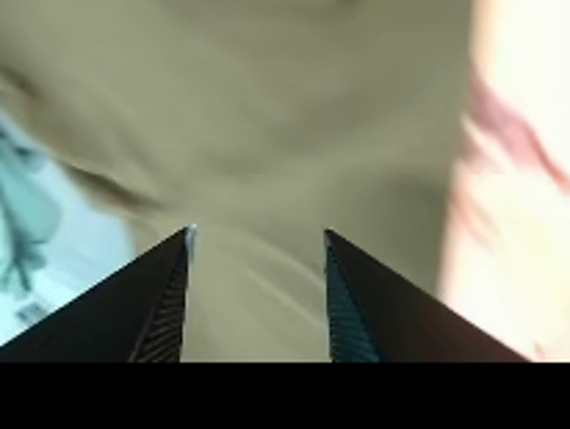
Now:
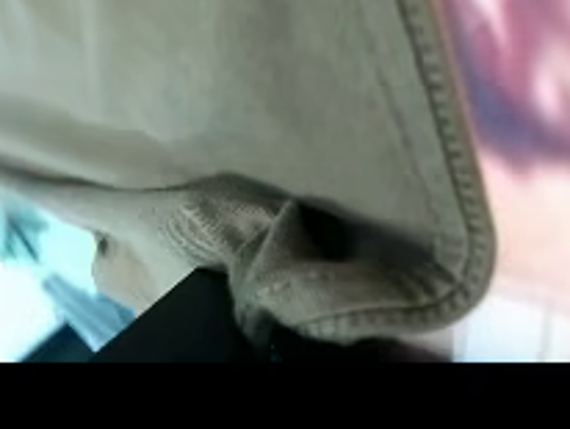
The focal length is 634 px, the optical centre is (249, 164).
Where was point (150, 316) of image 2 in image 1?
on the gripper
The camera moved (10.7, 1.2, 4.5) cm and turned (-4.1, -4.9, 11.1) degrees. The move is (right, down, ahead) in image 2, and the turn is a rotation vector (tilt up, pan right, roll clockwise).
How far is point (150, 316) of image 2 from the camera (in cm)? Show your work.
Match in image 1: it moves with the camera, so can't triangulate
Estimated depth ≈ 11.9 cm
